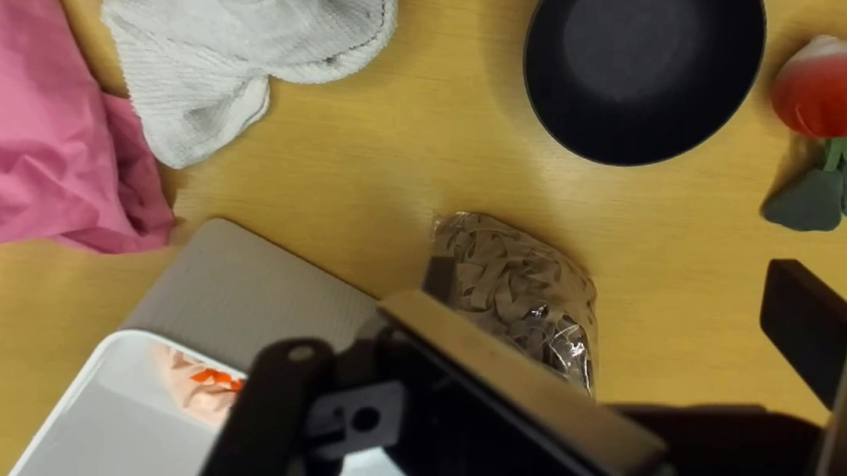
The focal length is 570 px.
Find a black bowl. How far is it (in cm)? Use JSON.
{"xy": [645, 42], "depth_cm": 45.4}
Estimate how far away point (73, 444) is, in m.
0.558
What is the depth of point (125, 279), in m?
0.548
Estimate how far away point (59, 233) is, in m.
0.463
